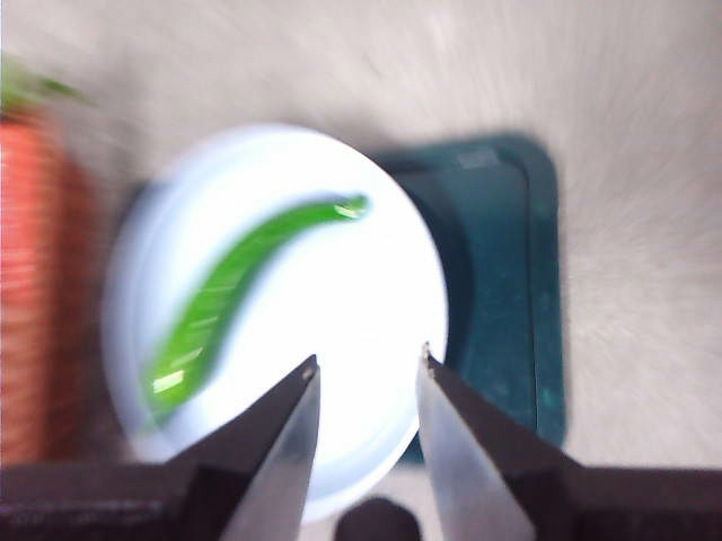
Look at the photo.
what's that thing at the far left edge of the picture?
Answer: something orange-red, maybe a woven basket
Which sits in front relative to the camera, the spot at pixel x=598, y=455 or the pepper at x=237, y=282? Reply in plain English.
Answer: Weighing the spot at pixel x=598, y=455 against the pepper at x=237, y=282 for camera distance, the nearer is the spot at pixel x=598, y=455.
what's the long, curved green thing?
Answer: looks like a green pepper
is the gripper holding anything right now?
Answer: no, nothing between its fingers
